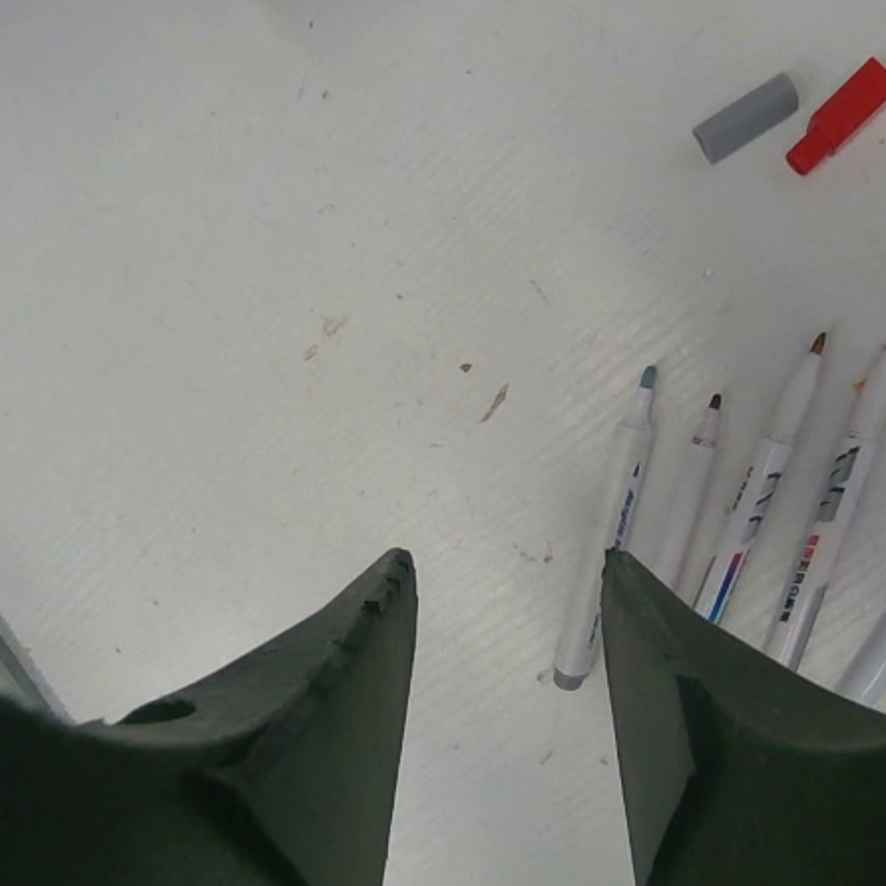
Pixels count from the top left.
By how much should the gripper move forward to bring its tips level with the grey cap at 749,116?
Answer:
15.7cm more.
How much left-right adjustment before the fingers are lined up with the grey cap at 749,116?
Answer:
Close to 7.3cm to the right.
